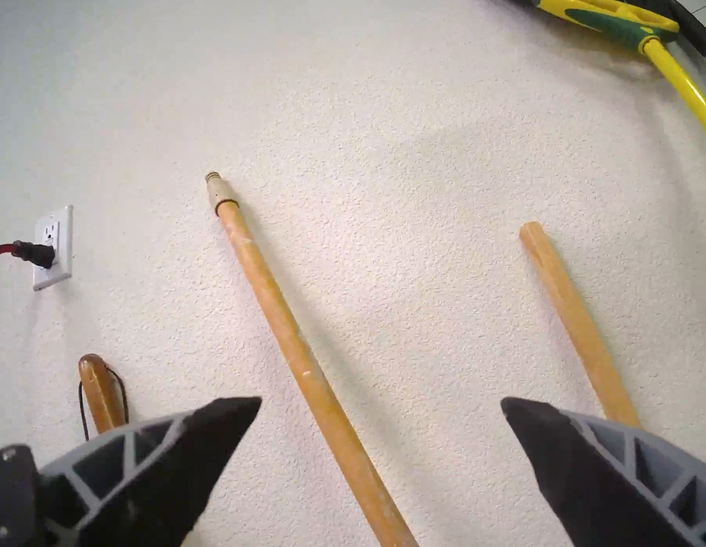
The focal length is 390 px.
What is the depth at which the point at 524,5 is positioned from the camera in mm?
555

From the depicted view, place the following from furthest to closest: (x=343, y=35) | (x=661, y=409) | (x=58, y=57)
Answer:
(x=58, y=57), (x=343, y=35), (x=661, y=409)

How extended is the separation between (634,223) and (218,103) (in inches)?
22.62

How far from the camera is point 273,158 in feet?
1.64

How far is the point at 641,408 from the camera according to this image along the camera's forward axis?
1.139 feet

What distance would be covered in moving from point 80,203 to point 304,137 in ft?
1.10

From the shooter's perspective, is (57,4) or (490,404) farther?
(57,4)

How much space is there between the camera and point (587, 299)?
391 millimetres

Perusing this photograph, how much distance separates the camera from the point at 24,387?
0.44 metres

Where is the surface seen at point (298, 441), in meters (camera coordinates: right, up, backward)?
(-0.058, -0.172, -0.379)

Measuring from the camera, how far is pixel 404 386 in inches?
15.13

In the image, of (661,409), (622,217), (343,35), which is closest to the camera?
(661,409)

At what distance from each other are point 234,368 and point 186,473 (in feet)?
1.17

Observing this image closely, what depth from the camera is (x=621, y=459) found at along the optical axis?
0.07 m

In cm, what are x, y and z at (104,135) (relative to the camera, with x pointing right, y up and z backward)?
(-38.0, 21.3, -55.8)

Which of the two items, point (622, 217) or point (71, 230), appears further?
point (71, 230)

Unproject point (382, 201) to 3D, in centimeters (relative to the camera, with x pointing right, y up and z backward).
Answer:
(3.5, 8.8, -46.0)

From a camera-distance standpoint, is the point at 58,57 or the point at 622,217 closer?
the point at 622,217

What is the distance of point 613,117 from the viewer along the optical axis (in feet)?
1.54

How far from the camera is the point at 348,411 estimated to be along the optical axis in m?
0.38

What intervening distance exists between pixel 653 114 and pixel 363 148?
41.6 cm

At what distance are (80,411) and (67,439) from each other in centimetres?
4.0

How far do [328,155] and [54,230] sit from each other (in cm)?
40.2
